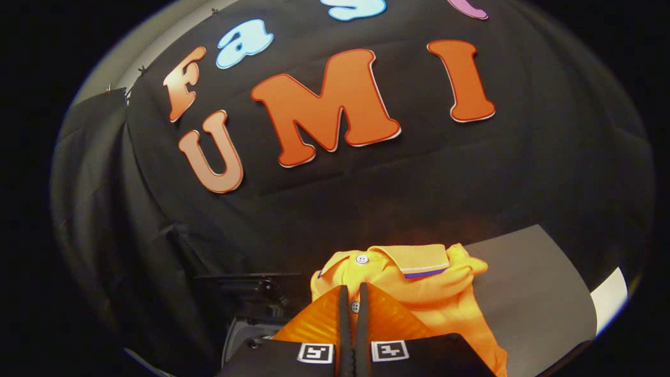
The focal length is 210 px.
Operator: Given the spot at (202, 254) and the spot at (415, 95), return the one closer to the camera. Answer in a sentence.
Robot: That's the spot at (415, 95).
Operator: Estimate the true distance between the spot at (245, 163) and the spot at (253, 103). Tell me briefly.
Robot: Just about 9.2 inches.
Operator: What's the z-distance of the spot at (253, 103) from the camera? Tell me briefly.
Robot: Somewhere near 22.4 inches.
